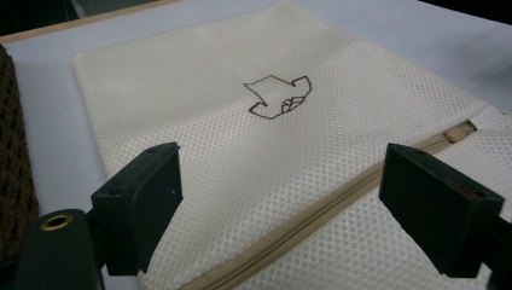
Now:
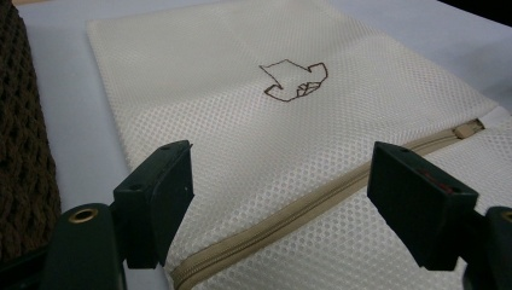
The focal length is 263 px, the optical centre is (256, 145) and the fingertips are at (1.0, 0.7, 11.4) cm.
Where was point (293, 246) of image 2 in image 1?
[296, 263]
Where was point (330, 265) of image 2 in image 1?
[336, 279]
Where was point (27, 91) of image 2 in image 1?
[10, 130]
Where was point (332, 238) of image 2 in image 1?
[336, 251]
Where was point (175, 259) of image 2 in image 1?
out of view
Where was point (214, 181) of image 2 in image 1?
[199, 209]
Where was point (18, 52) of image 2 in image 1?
[2, 92]
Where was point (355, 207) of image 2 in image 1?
[356, 216]
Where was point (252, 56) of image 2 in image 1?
[237, 74]
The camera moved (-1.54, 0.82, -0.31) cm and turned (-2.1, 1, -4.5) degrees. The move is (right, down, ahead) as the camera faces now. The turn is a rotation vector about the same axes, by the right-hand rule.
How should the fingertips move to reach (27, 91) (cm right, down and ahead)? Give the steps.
Same point in image 1: (10, 130)
Lens distortion: small
With the camera's turn undone = (10, 130) rotated by (2.1, -1, 4.5) degrees = (3, 100)
Shift in x = 3 - 27 = -24 px
Pixels from centre = 3 - 256 = -253 px
Depth = (focal length × move right - pixels from centre × move ahead) / shift = (263 × (-1.54) - (-253) × (-0.31)) / (-24) = (-405.02 - 78.43) / (-24) = -483.45 / (-24) = 20.1 cm
Right of the camera ≈ -17.7 cm
Down from the camera ≈ -4.2 cm
From the fingertips = (right, down, depth) - fingertips = (-17.7, -4.2, 20.1) - (1.0, 0.7, 11.4) = (-18.7, -4.9, 8.7) cm
Between the fingers? no
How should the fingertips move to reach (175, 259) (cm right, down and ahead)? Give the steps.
Same point in image 1: out of view, so can't triangulate
Depth ≈ 14.0 cm
Right of the camera = (x - centre x) × depth / focal length = (175 - 256) × 14.0 / 263 = -4.3 cm
Down from the camera = (y - centre y) × depth / focal length = (259 - 145) × 14.0 / 263 = 6.1 cm
From the fingertips = (right, down, depth) - fingertips = (-4.3, 6.1, 14.0) - (1.0, 0.7, 11.4) = (-5.3, 5.4, 2.6) cm
Between the fingers? no
